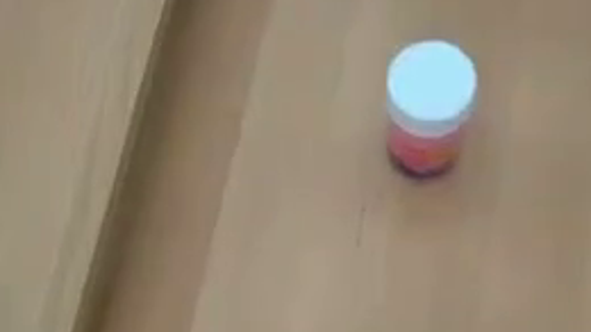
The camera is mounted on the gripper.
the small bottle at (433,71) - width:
4 cm
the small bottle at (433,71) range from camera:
32 cm
